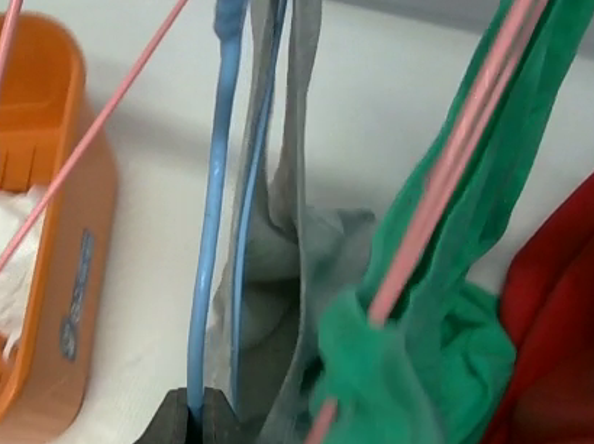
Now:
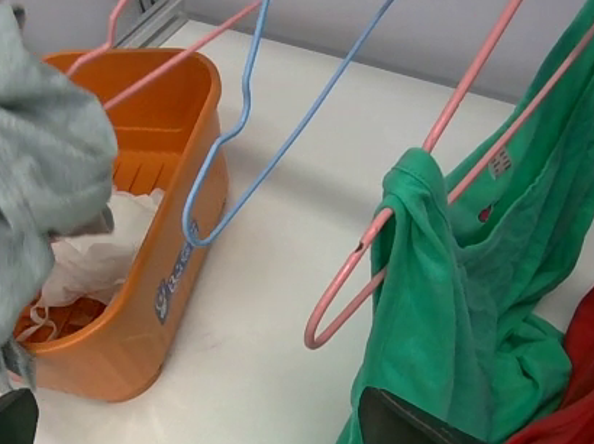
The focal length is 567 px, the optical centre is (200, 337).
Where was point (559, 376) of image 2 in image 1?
[506, 369]
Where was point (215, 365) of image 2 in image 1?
[141, 384]
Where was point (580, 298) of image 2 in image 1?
[512, 256]
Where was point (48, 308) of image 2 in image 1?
out of view
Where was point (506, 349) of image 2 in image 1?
[448, 336]
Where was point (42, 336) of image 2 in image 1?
out of view
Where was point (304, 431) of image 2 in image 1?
out of view
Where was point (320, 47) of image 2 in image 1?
out of view
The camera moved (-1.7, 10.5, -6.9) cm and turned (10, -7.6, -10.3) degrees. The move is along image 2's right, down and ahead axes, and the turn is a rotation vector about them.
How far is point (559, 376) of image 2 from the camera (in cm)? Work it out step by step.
In image 1: (506, 369)
Lens distortion: small
With the camera's turn undone = (506, 369) rotated by (-10, 7.6, 10.3) degrees = (603, 547)
Shift in y = 547 - 376 = 171 px
Pixels from centre = 547 - 337 = 210 px
Depth = (focal length * move down - pixels from centre * move ahead) / shift = (567 * 10.5 - 210 * (-6.9)) / 171 = (5953.5 - (-1449)) / 171 = 7402.5 / 171 = 43.3 cm
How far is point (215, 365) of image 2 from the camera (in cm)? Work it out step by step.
In image 1: (141, 384)
Lens distortion: small
With the camera's turn undone = (141, 384) rotated by (-10, 7.6, 10.3) degrees = (199, 480)
Shift in y = 480 - 365 = 115 px
Pixels from centre = 480 - 337 = 143 px
Depth = (focal length * move down - pixels from centre * move ahead) / shift = (567 * 10.5 - 143 * (-6.9)) / 115 = (5953.5 - (-986.7)) / 115 = 6940.2 / 115 = 60.3 cm
